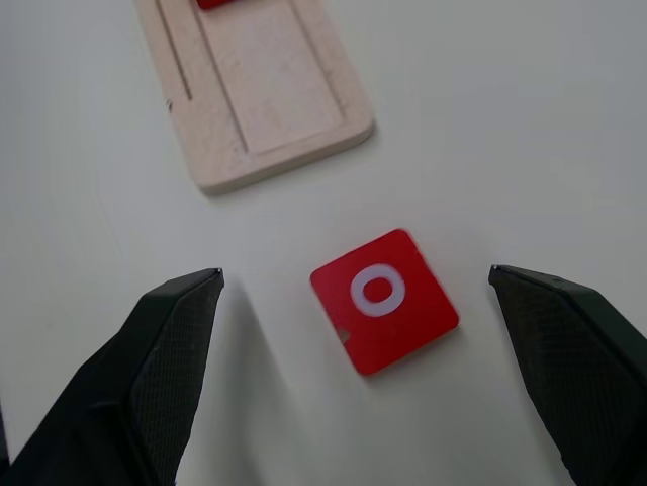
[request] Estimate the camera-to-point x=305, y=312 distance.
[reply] About 11.6 cm
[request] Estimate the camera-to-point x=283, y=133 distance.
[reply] About 13.3 cm
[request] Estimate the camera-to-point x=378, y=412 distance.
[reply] About 10.8 cm
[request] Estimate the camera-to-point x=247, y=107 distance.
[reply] About 13.6 cm
